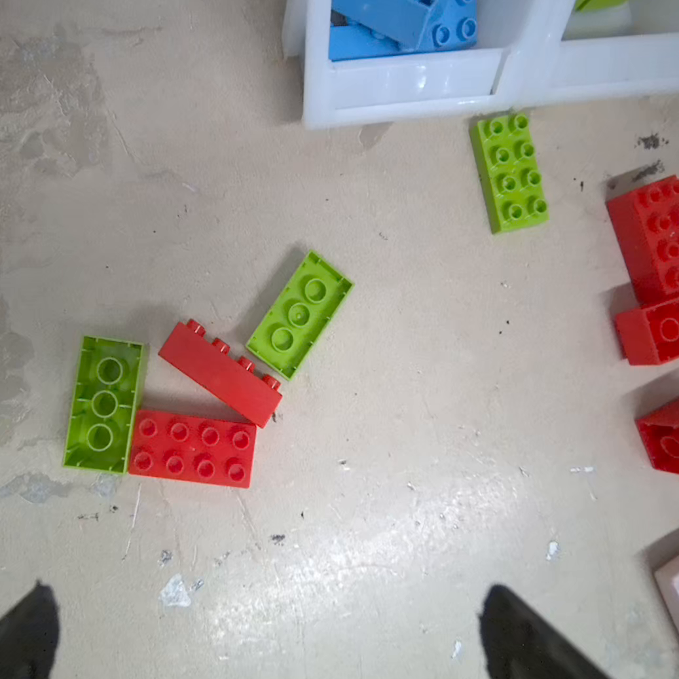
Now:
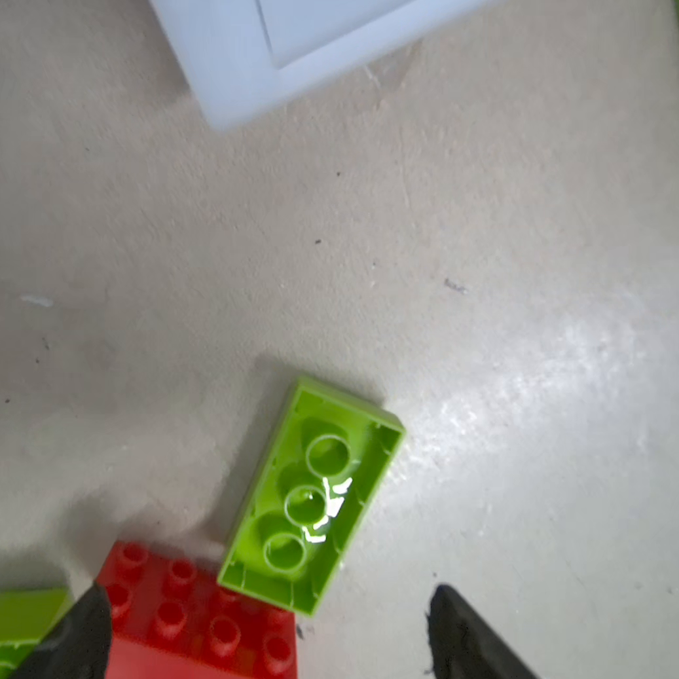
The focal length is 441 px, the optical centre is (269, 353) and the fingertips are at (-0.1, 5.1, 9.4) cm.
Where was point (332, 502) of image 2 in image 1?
[313, 315]
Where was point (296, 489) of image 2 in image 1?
[295, 306]
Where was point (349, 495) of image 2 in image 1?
[322, 313]
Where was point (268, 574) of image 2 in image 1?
[269, 356]
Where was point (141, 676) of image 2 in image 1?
[202, 362]
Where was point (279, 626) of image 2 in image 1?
[271, 383]
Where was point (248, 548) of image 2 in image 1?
[261, 338]
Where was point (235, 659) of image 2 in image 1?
[252, 372]
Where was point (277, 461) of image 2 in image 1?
[288, 290]
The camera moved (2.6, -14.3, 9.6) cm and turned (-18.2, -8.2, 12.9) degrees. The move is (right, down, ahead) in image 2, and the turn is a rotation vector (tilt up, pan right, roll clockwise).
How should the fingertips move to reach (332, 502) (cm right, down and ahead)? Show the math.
Match in image 1: (313, 315)
Lens distortion: small
With the camera's turn undone = (313, 315) rotated by (18.2, 8.2, -12.9) degrees = (357, 145)
Shift in y = 145 - 502 = -357 px
Pixels from centre = 145 - 353 = -208 px
Depth = (focal length * move down - pixels from centre * move ahead) / shift = (441 * (-14.3) - (-208) * 9.6) / (-357) = (-6306.3 - (-1996.8)) / (-357) = -4309.5 / (-357) = 12.1 cm
Right of the camera: about 1.8 cm
Down from the camera: about 3.8 cm
Offset = (right, down, depth) - fingertips = (1.8, 3.8, 12.1) - (-0.1, 5.1, 9.4) = (1.9, -1.3, 2.7) cm
Between the fingers? no
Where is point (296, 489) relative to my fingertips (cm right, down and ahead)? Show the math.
Match in image 1: (295, 306)
Lens distortion: small
With the camera's turn undone = (295, 306) rotated by (18.2, 8.2, -12.9) degrees = (335, 140)
Shift in y = 140 - 489 = -349 px
Pixels from centre = 140 - 353 = -213 px
Depth = (focal length * move down - pixels from centre * move ahead) / shift = (441 * (-14.3) - (-213) * 9.6) / (-349) = (-6306.3 - (-2044.8)) / (-349) = -4261.5 / (-349) = 12.2 cm
Right of the camera: about 0.7 cm
Down from the camera: about 3.5 cm
Offset = (right, down, depth) - fingertips = (0.7, 3.5, 12.2) - (-0.1, 5.1, 9.4) = (0.8, -1.6, 2.8) cm
Between the fingers? no
